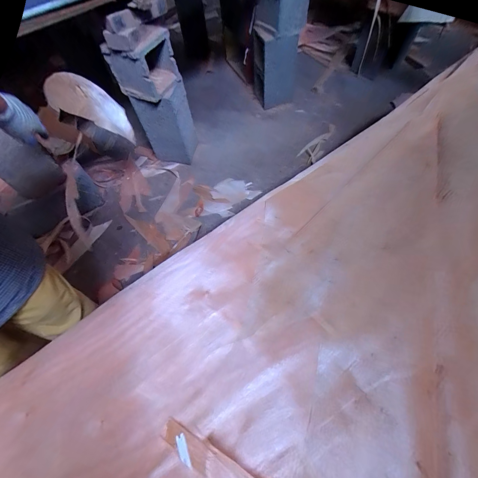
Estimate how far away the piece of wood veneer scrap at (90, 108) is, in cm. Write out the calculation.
Edges: (43, 88), (132, 126)
Real size ≈ 33.2 cm
Size in the image = sqrt((132 - 43)^2 + (126 - 88)^2) = 97 px
Focal length ≈ 250 px
Depth = focal length * real size / size in the image = 250 * 33.2 / 97 = 85.6 cm
